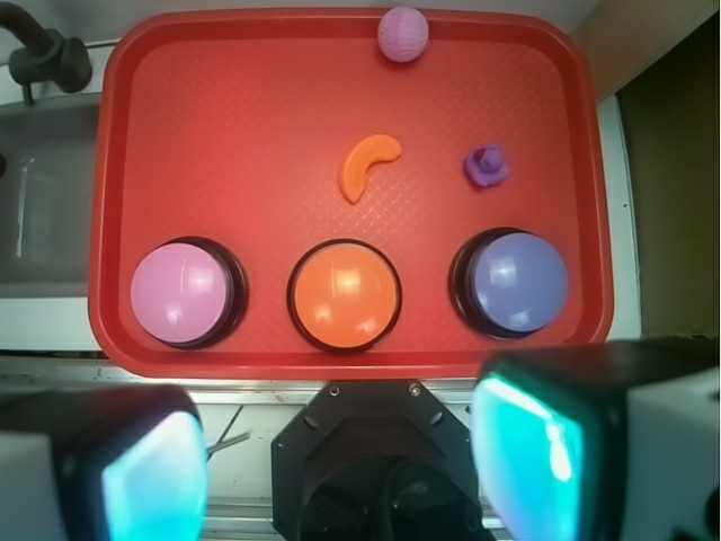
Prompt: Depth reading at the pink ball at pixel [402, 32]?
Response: Somewhere near 11.2 in.

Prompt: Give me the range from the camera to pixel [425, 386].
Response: The camera is 11.2 in from pixel [425, 386].

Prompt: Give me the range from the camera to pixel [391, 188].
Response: 11.7 in, roughly.

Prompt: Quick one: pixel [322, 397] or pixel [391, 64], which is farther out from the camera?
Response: Probably pixel [391, 64].

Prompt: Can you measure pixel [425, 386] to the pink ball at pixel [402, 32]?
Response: Estimated: 11.0 in.

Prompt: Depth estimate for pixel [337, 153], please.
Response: Pixel [337, 153] sits about 11.8 in away.

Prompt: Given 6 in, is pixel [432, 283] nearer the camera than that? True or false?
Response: False

